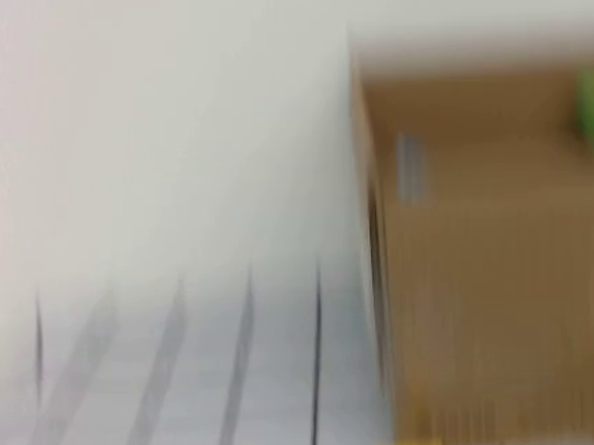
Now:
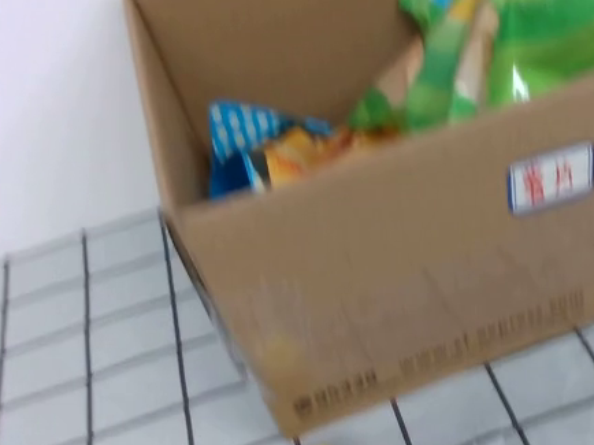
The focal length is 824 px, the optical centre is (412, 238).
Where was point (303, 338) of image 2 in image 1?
[443, 340]
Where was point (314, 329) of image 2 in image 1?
[455, 332]
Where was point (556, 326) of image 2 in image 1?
out of view
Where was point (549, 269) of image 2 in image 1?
out of view
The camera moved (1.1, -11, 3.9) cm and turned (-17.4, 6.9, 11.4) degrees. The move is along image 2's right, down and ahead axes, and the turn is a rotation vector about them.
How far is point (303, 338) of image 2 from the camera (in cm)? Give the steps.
Same point in image 1: (443, 340)
Lens distortion: small
With the camera's turn undone = (443, 340) rotated by (17.4, -6.9, -11.4) degrees = (338, 91)
Parallax in y = 91 - 338 = -247 px
Pixels from centre = 91 - 238 = -147 px
Depth = (focal length * move down - pixels from centre * move ahead) / parallax = (824 * (-11) - (-147) * 3.9) / (-247) = (-9064 - (-573.3)) / (-247) = -8490.7 / (-247) = 34.4 cm
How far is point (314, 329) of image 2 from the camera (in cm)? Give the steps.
Same point in image 1: (455, 332)
Lens distortion: small
With the camera's turn undone = (455, 332) rotated by (17.4, -6.9, -11.4) degrees = (348, 80)
Parallax in y = 80 - 329 = -249 px
Pixels from centre = 80 - 238 = -158 px
Depth = (focal length * move down - pixels from centre * move ahead) / parallax = (824 * (-11) - (-158) * 3.9) / (-249) = (-9064 - (-616.2)) / (-249) = -8447.8 / (-249) = 33.9 cm
